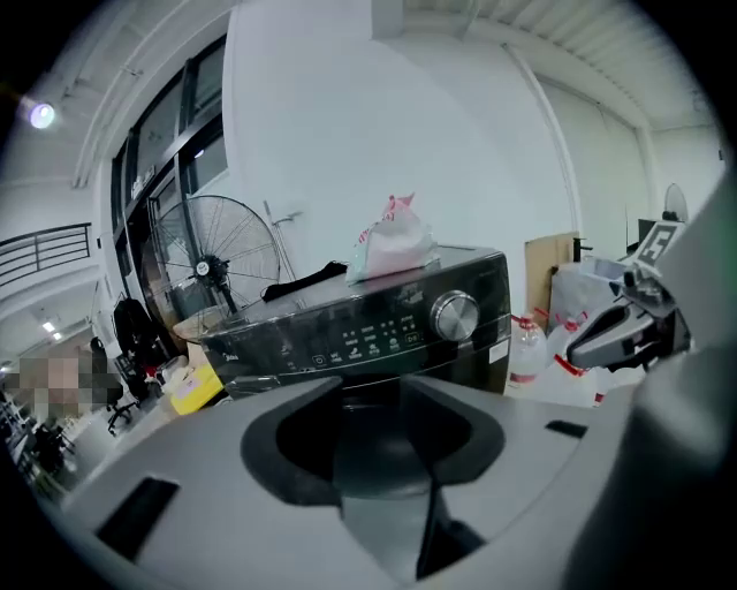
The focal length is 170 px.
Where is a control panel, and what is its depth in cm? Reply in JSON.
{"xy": [356, 339], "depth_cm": 23.2}
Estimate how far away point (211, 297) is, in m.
1.390
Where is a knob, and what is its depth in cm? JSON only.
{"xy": [455, 312], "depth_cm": 20.2}
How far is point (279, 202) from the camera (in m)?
0.887
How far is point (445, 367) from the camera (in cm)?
24.3
